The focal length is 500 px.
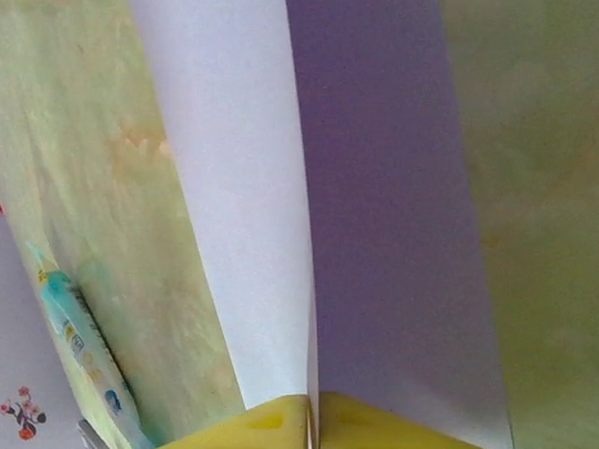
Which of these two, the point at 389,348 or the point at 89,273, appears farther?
the point at 89,273

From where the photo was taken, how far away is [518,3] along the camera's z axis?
0.06m

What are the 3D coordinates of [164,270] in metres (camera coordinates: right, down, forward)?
(-0.055, 0.019, 0.206)

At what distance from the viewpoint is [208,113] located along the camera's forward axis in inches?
5.39

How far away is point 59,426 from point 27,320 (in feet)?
0.50

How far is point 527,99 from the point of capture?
0.07 meters

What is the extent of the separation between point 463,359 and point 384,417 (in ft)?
0.07

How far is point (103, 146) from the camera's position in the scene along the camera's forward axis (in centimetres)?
21.6

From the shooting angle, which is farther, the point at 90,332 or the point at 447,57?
the point at 90,332

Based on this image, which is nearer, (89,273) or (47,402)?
(89,273)

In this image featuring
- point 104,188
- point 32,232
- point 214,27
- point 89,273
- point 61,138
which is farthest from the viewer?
point 32,232

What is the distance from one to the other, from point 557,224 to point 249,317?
0.10 m

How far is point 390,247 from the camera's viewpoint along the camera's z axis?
95 millimetres

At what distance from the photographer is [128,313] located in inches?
10.79

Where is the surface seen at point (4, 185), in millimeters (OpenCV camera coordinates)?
(-302, -40, 509)

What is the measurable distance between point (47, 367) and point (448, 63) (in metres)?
0.74

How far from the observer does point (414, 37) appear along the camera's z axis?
0.256 feet

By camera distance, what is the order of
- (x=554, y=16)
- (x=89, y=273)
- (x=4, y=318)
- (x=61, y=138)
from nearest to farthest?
1. (x=554, y=16)
2. (x=61, y=138)
3. (x=89, y=273)
4. (x=4, y=318)

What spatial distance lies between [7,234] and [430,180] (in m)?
0.71

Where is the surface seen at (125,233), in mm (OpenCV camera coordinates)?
(-80, 4, 231)

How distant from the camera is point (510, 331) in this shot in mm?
82

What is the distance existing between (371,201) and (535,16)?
0.140ft

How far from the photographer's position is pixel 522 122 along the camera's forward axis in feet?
0.23
